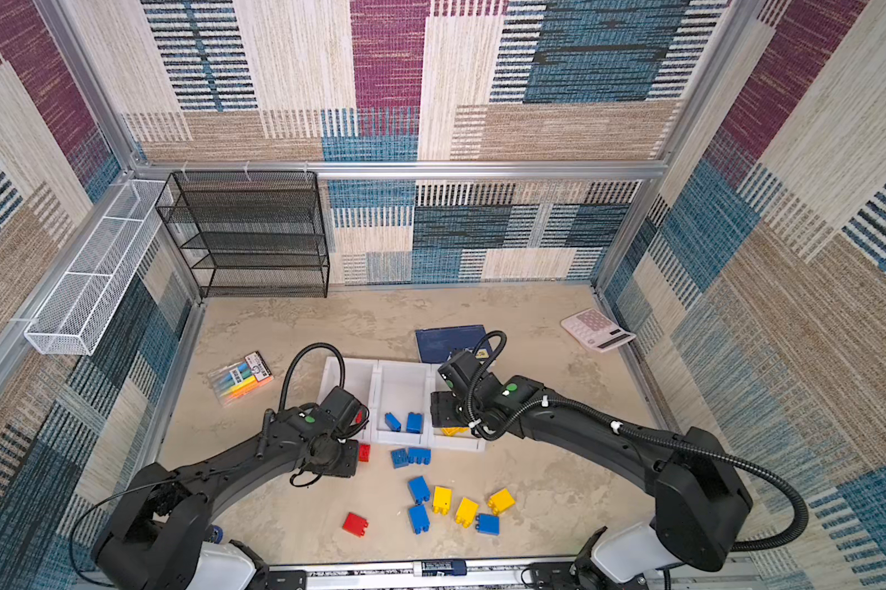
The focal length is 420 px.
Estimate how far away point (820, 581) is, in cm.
66.3
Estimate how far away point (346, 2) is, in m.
0.719
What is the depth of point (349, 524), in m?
0.814
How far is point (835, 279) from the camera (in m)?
0.614
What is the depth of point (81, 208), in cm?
80.5
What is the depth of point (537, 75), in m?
0.826
